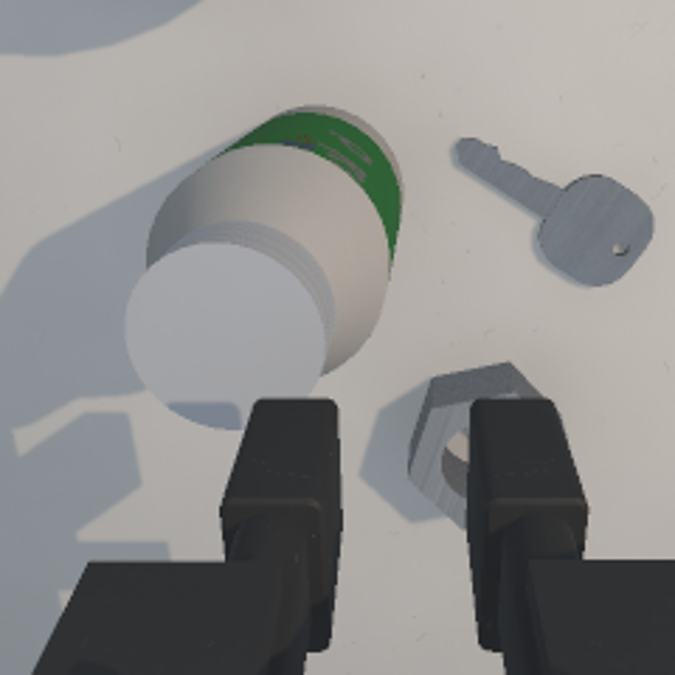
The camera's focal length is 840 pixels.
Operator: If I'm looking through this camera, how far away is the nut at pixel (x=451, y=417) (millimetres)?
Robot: 218
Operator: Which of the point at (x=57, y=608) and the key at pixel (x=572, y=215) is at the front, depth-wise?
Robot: key at pixel (x=572, y=215)
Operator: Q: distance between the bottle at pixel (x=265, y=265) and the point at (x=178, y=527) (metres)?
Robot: 0.165
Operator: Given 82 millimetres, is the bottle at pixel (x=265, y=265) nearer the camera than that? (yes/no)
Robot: no
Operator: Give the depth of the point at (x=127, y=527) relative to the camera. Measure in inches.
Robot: 10.6
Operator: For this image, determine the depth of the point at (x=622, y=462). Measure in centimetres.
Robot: 24.0
